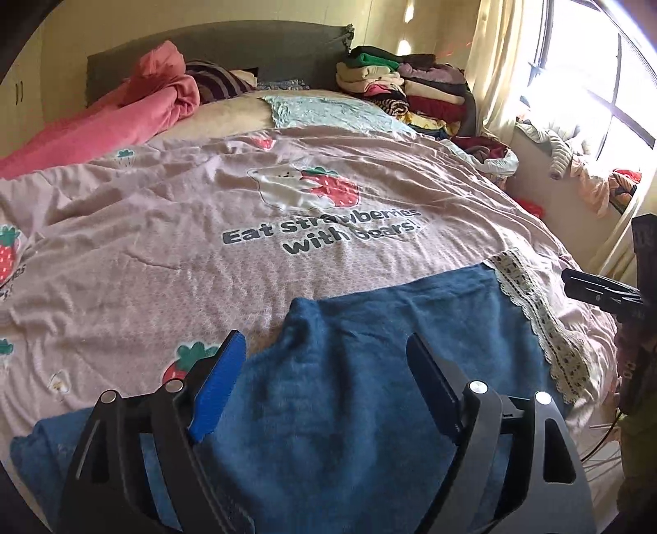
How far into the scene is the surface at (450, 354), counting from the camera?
roughly 17.2cm
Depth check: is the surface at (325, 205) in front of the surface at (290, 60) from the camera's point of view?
yes
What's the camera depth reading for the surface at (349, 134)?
roughly 54.9cm
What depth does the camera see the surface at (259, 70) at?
roughly 135.6cm
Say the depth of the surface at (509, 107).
roughly 112.1cm
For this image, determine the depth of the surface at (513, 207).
roughly 41.4cm
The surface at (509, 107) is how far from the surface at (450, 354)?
roughly 192.8cm
